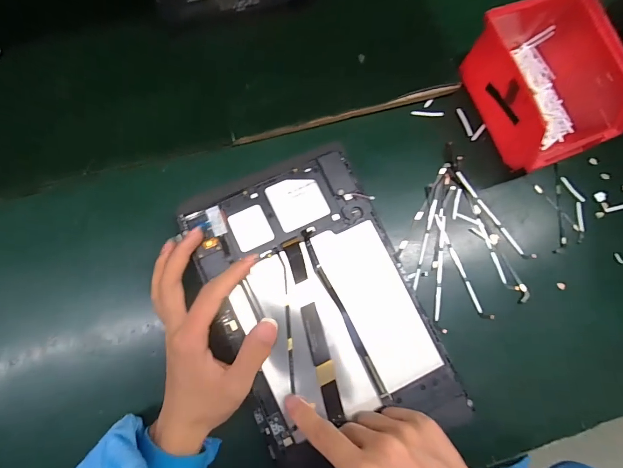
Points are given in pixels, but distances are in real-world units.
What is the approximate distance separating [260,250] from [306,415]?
0.422 feet

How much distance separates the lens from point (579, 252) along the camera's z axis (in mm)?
380

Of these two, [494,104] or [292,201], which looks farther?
[494,104]

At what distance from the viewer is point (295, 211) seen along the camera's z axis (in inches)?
11.94

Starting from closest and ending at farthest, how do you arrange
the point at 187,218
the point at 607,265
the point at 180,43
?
1. the point at 187,218
2. the point at 180,43
3. the point at 607,265

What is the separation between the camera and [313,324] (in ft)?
0.924

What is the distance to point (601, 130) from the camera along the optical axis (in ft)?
1.252

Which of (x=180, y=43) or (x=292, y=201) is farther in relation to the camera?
(x=180, y=43)

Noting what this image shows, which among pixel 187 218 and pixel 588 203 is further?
pixel 588 203

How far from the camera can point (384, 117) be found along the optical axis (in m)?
0.386

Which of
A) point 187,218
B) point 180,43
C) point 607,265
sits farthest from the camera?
point 607,265

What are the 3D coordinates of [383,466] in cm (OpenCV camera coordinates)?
(4.1, 13.4, 20.3)

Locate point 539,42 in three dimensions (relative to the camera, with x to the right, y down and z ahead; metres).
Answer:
(0.240, -0.200, 0.408)

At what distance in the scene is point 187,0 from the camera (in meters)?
0.355

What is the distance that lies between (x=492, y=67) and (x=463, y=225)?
5.92 inches

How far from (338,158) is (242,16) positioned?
17.7 cm

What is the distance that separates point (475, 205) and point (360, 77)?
177 mm

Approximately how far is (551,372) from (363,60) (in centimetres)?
36.2

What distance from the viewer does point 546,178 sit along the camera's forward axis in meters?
0.395

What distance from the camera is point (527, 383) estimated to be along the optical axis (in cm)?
35.1

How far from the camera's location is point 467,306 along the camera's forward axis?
355 mm

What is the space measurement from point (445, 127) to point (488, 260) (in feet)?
0.479

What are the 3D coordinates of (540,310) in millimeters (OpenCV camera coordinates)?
(222, 76, 360)
